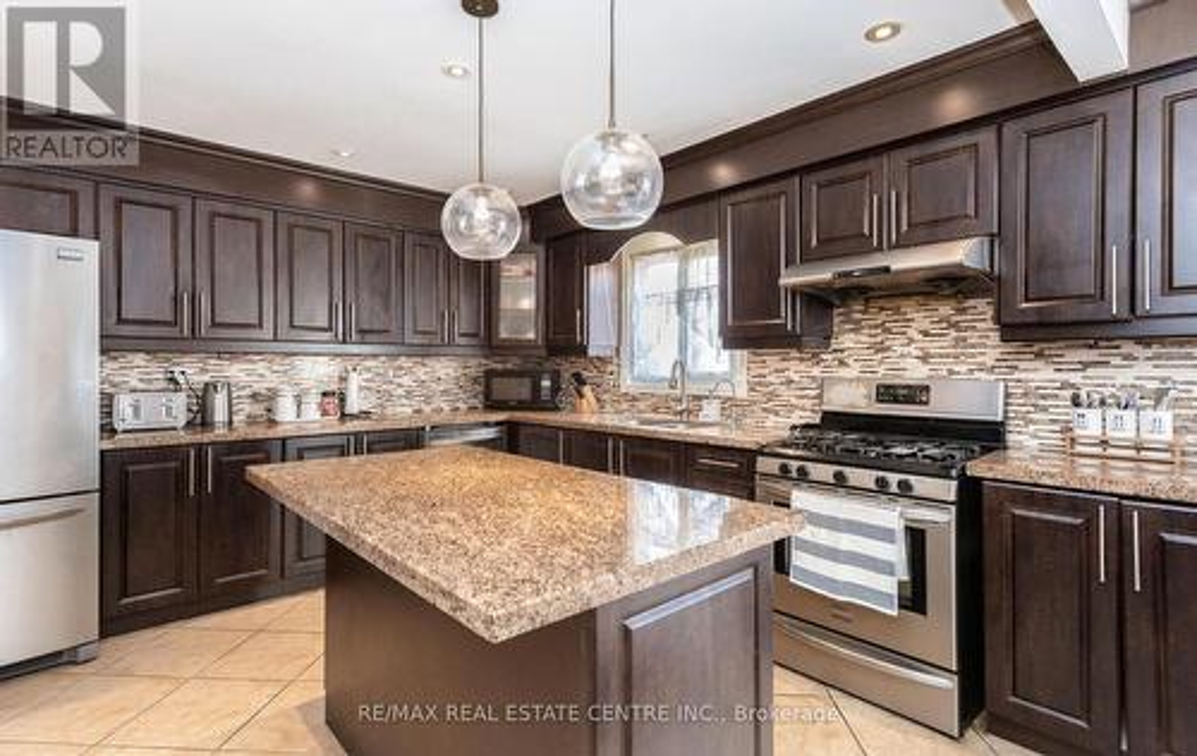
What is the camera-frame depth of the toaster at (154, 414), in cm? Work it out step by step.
Edges: (112, 413), (187, 410)
True size parallel to the image plane ≈ 39.2 cm
Size in pixels = sqrt((187 - 112)^2 + (413 - 410)^2) = 75 px
Focal length ≈ 620 px
Depth = focal length * true size / size in pixels = 620 * 39.2 / 75 = 324.1 cm
